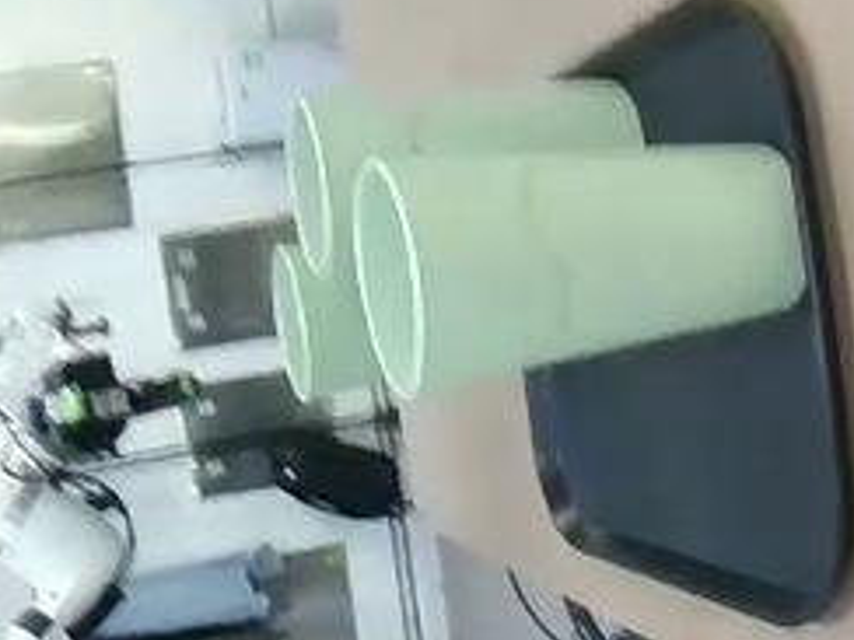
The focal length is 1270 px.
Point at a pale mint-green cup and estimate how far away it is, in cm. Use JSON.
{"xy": [502, 264], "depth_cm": 41.5}
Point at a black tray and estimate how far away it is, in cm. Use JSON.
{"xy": [691, 452], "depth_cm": 58.2}
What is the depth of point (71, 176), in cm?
424.2
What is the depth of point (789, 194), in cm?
44.5
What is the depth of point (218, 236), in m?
4.298
